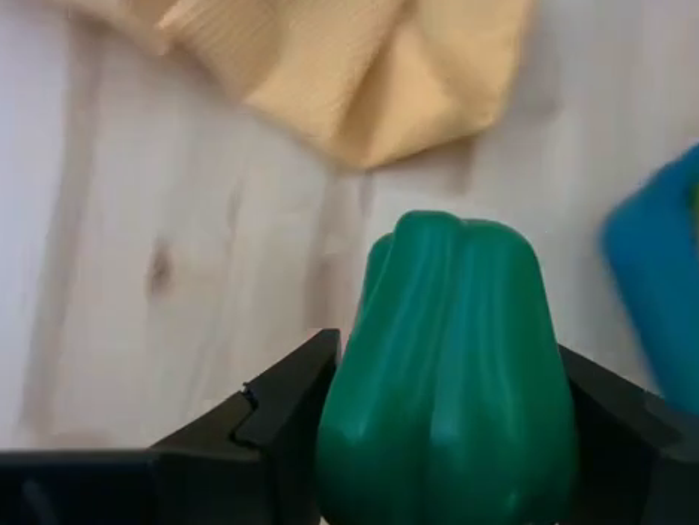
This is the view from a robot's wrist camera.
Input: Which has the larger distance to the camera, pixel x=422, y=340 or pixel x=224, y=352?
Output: pixel x=224, y=352
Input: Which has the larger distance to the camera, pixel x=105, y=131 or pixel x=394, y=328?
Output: pixel x=105, y=131
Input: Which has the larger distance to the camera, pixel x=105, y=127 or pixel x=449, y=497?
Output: pixel x=105, y=127
